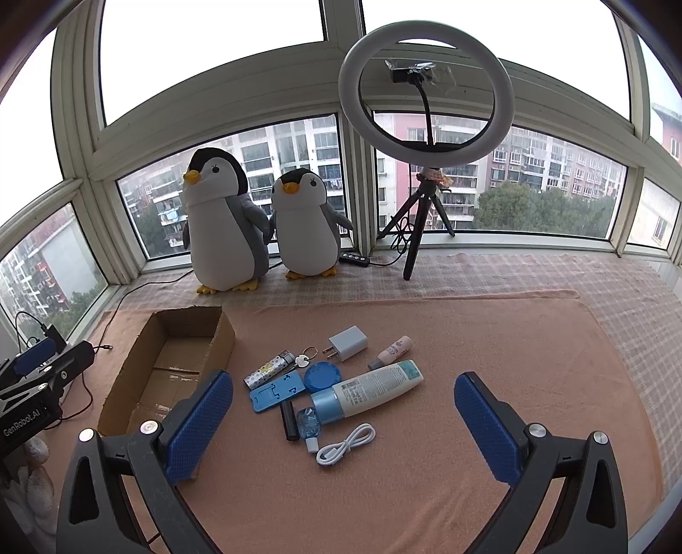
the peach cloth at 469,341 observed depth: 37.1 centimetres
the white charger at 348,343 camera range: 36.9 centimetres
dist the lotion bottle at 371,390 to the peach cloth at 469,341: 18.1 centimetres
range delta the spot at pixel 122,246 minus the spot at pixel 213,235: 10.6 centimetres
3D dist the blue round lid at 323,376 to the patterned lighter at 269,369: 8.2 centimetres
